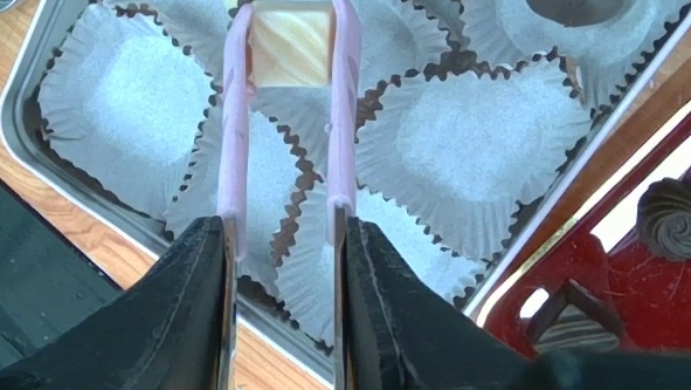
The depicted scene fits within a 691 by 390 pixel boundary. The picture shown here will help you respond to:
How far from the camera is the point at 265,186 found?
0.286 m

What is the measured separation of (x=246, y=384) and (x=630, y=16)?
0.218 metres

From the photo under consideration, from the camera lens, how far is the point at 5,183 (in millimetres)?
346

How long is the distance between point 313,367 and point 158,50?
0.138 m

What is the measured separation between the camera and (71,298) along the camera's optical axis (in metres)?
0.349

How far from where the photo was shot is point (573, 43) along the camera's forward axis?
0.834 ft

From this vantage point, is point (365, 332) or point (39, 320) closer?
point (365, 332)

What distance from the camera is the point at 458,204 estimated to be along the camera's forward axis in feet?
0.905

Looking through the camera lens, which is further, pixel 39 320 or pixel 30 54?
pixel 39 320

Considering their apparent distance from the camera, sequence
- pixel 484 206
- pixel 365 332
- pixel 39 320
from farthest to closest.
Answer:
pixel 39 320 → pixel 484 206 → pixel 365 332

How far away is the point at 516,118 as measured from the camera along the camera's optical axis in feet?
0.863

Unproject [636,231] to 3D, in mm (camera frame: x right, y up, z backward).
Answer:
(105, -13, -286)

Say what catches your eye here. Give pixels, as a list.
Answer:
- cream square chocolate [292,43]

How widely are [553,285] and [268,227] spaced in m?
0.110

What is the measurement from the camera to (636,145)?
0.278 m

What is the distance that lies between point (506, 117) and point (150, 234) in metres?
0.137

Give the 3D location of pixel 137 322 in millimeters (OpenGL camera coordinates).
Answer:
(-26, -16, -91)

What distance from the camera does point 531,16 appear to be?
25.8 cm
